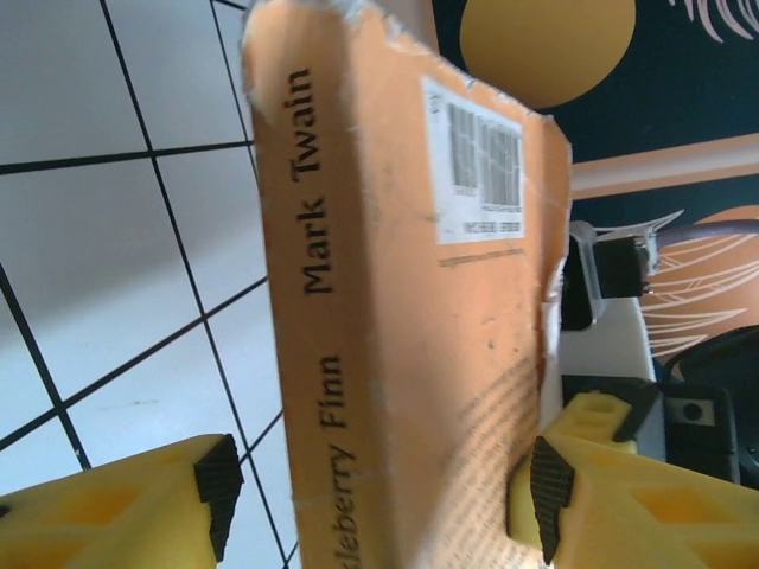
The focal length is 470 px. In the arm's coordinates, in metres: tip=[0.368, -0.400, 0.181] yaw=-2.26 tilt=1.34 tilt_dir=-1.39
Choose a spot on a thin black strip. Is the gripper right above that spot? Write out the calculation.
Thin black strip: pixel (21, 325)
Spot straight below the gripper: (384, 458)
Offset right in the picture: about 0.026 m (as if seen from straight overhead; perspective puts the point's pixel left of the landing spot)
Offset up in the picture: about 0.051 m
Picture right, in the arm's axes = (cos(yaw), sin(yaw)) = (cos(-2.26), sin(-2.26)) = (-0.636, -0.772)
Picture up, in the arm's axes = (-sin(yaw), cos(yaw)) = (0.772, -0.636)
Move = offset right * picture right + offset up * picture up = 0.026 * (-0.636, -0.772) + 0.051 * (0.772, -0.636) = (0.023, -0.053) m
Goal = tip + move = (0.368, -0.400) + (0.023, -0.053) = (0.391, -0.453) m
Distance to move = sqrt(0.023^2 + (-0.053)^2) = 0.058 m
Lined up (within 0.02 m)? 0.058 >= 0.02, so no
